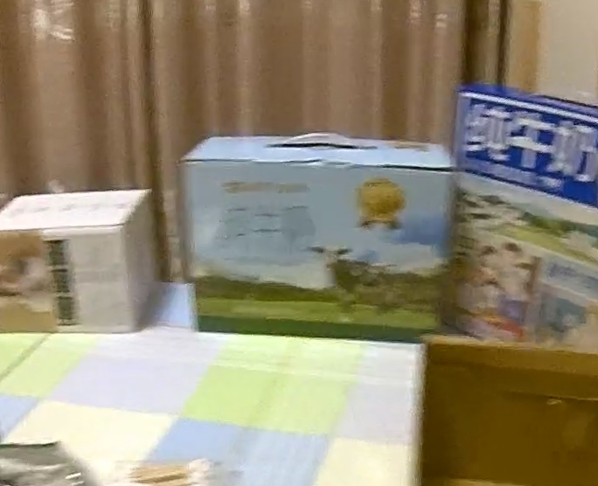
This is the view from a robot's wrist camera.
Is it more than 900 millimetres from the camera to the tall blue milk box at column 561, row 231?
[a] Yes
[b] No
[b] No
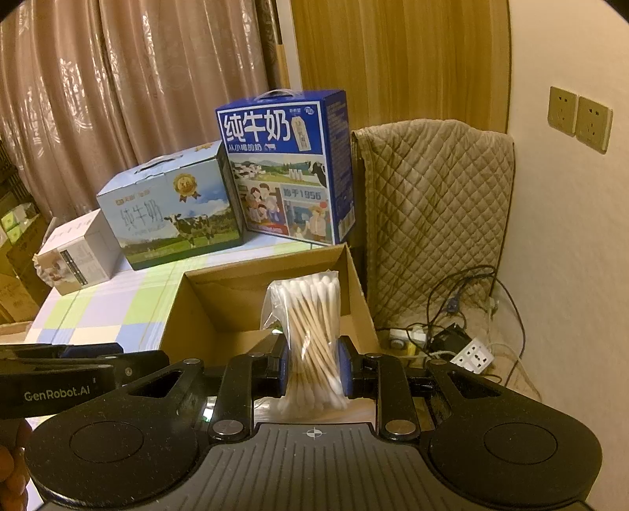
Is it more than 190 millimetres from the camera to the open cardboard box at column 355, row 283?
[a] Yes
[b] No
[a] Yes
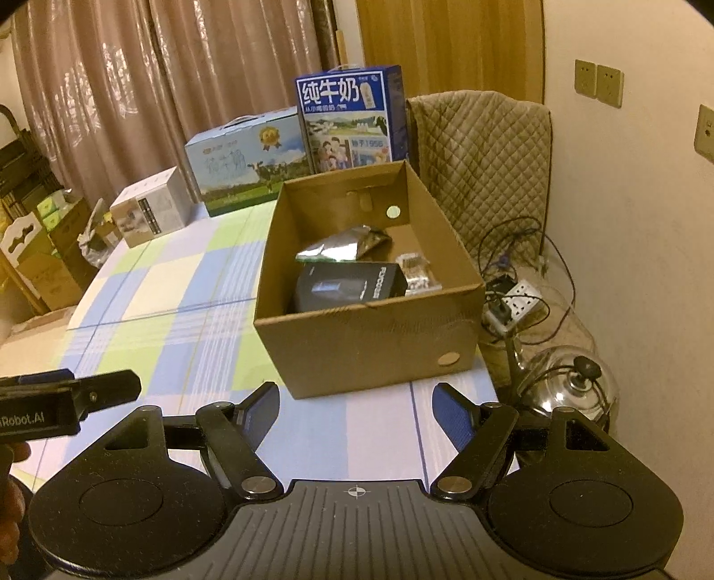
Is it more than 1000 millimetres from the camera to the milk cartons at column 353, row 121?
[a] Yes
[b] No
[b] No
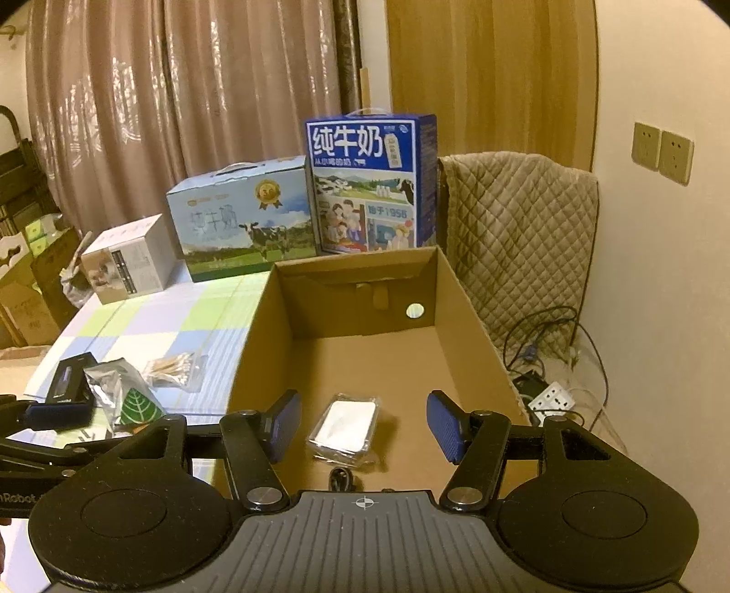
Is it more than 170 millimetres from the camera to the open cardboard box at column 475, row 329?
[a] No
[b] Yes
[b] Yes
